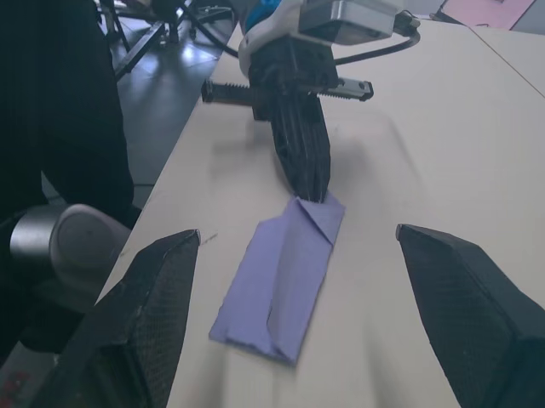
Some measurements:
Question: How wide should I open the fingers to get around the paper?
(A) 0.095 metres
(B) 0.043 metres
Answer: (B)

